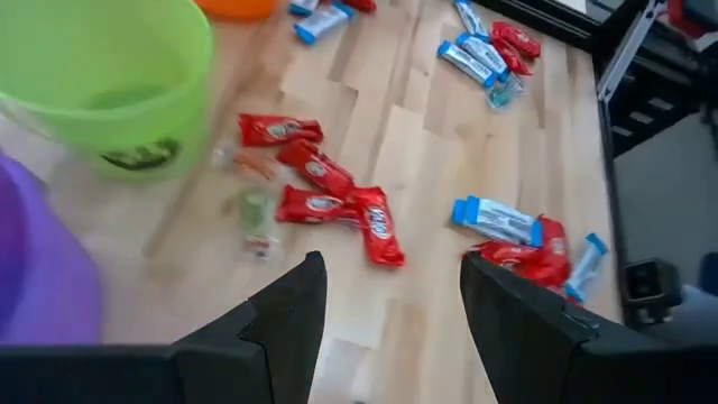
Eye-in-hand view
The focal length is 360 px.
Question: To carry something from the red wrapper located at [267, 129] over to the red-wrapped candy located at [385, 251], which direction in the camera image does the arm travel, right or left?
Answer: right

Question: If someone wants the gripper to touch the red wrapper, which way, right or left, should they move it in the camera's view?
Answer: left

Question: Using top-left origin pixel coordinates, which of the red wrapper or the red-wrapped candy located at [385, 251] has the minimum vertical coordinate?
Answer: the red wrapper

